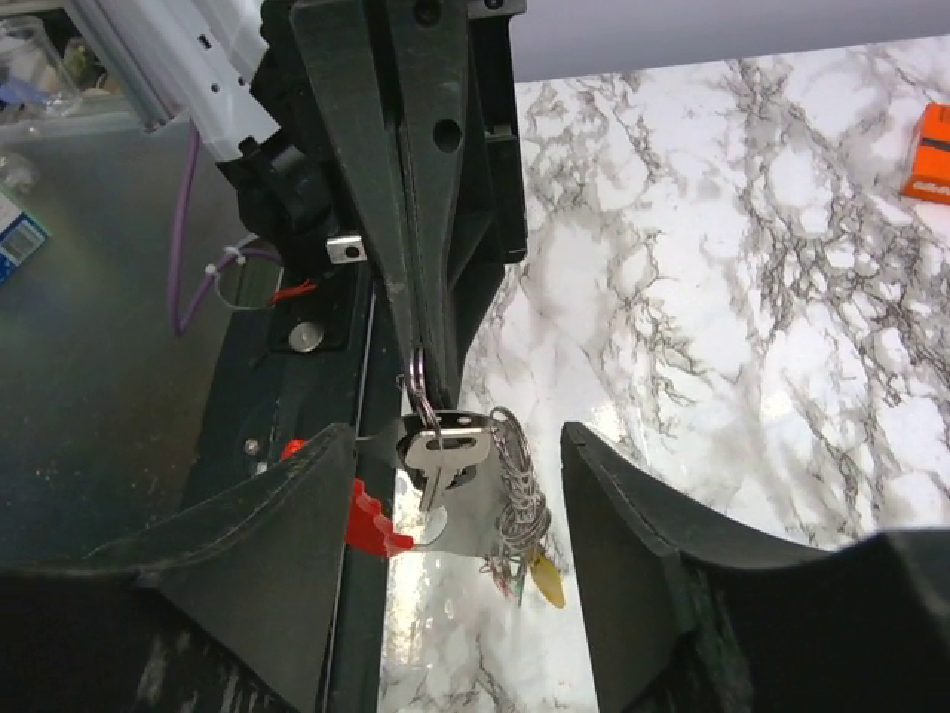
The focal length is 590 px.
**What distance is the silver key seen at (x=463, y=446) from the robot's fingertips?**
0.8 inches

